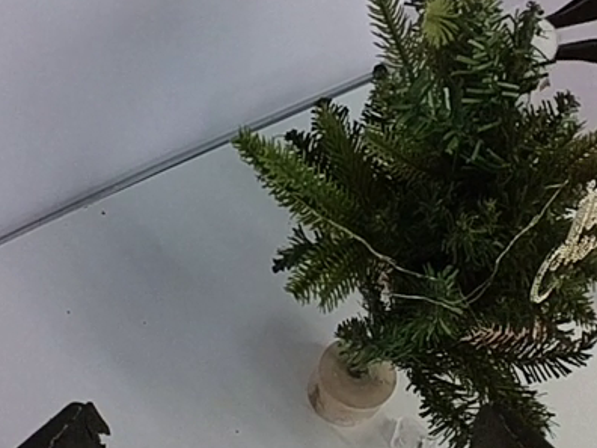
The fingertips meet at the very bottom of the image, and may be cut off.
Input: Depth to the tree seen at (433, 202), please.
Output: roughly 22 centimetres
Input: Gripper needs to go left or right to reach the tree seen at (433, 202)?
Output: right
